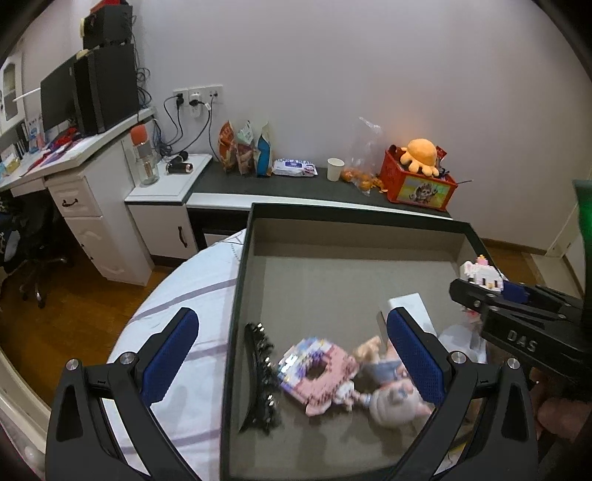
What's the camera's distance to the round table at (x=192, y=289)?
(A) 21.2 cm (B) 10.8 cm
(A) 21.2 cm
From the camera's point of view, is point (x=113, y=318) more than 40 cm away?
(A) No (B) Yes
(B) Yes
how far between point (x=177, y=378) and the black spiky clip at (x=259, y=374)
(A) 7.2 cm (B) 15.3 cm (C) 10.5 cm (D) 22.3 cm
(A) 7.2 cm
Checking: how far is the round table at (x=192, y=289) from the pale doll at (x=392, y=396)?
(A) 10.7 cm (B) 37.3 cm (C) 20.0 cm
(C) 20.0 cm
